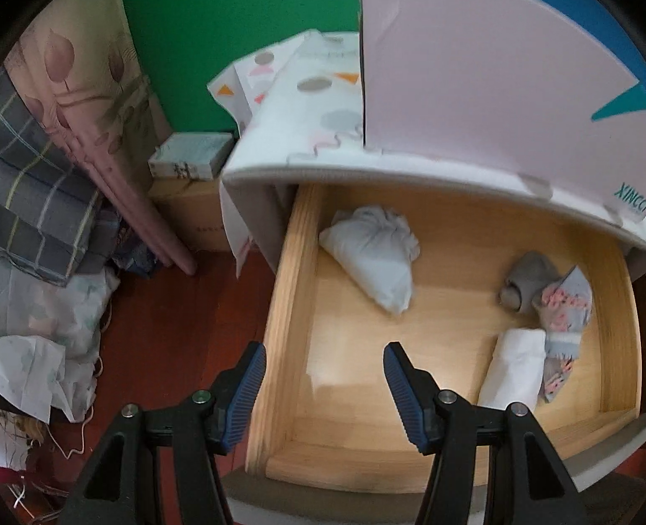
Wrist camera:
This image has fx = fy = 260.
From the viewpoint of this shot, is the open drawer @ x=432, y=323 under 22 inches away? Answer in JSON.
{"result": true}
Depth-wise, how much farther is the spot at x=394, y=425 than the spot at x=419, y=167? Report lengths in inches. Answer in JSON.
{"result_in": 2.2}
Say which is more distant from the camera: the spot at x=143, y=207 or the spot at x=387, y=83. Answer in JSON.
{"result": "spot at x=143, y=207"}
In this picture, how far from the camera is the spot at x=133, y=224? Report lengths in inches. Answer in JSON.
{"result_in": 18.1}
